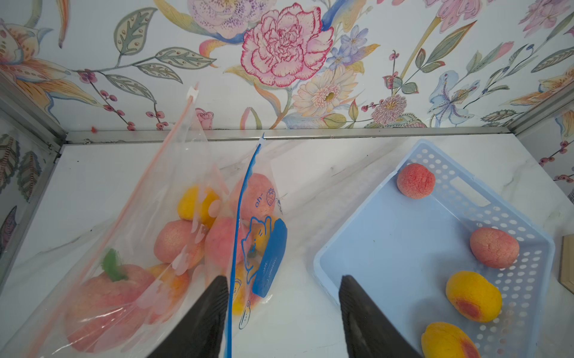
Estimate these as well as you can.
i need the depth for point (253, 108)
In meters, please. 0.42 meters.
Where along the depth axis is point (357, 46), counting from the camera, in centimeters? 36 centimeters.
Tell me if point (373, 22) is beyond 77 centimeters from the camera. No.
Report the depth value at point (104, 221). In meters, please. 0.32 meters.
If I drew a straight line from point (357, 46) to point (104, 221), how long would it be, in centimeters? 50 centimeters.
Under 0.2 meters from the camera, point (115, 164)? No.
